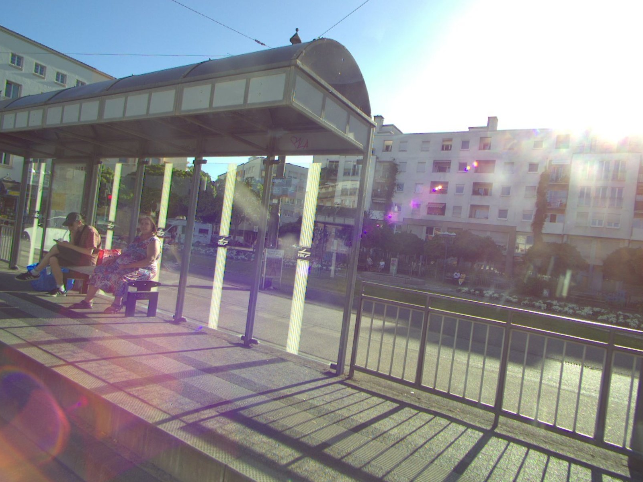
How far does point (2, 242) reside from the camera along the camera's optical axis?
865cm

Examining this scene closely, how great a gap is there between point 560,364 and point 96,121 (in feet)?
27.1

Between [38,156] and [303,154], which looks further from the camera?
[38,156]

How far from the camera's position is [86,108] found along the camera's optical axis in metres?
4.57

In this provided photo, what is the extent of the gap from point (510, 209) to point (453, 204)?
23.1ft

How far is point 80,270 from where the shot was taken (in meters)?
5.92

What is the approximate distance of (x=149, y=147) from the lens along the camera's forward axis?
20.4ft

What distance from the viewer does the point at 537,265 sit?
28203 millimetres

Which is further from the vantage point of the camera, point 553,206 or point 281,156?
point 553,206

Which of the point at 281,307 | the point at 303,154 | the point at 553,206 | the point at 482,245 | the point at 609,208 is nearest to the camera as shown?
the point at 303,154

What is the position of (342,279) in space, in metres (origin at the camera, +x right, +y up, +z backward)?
(1.01, -1.75, -18.61)

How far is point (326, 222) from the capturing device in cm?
3477

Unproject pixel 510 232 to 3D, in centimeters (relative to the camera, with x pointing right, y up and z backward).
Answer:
(2311, 94, -4770)

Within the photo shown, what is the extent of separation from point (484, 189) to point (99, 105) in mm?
53170

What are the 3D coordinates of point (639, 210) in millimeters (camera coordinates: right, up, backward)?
(33440, 3053, -40639)

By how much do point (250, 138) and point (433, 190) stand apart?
51326 mm

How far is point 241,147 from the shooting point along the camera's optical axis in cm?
515

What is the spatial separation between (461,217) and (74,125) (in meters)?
50.8

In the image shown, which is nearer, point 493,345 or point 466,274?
point 493,345

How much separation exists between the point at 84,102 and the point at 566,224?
4963cm

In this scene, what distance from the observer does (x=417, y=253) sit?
47181 mm

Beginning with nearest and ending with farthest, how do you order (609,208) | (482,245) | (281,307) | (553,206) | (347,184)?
(281,307) < (482,245) < (609,208) < (553,206) < (347,184)

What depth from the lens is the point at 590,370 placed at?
709 cm
